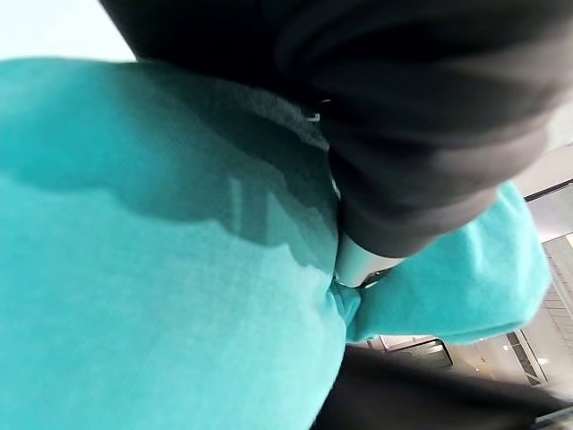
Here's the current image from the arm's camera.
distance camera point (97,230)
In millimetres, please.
71 millimeters
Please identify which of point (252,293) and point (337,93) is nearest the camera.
Point (337,93)
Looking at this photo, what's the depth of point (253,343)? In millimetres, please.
85 millimeters
